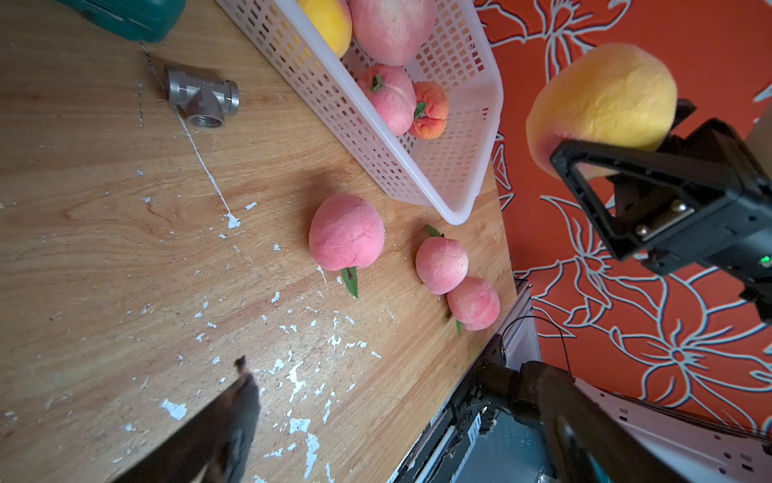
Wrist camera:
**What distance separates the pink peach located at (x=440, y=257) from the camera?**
362 millimeters

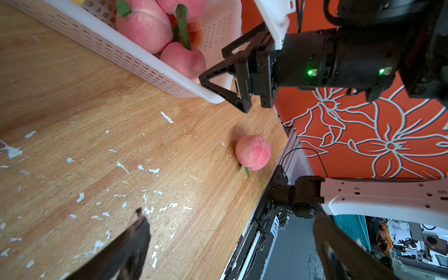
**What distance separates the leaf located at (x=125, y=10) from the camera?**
202 millimeters

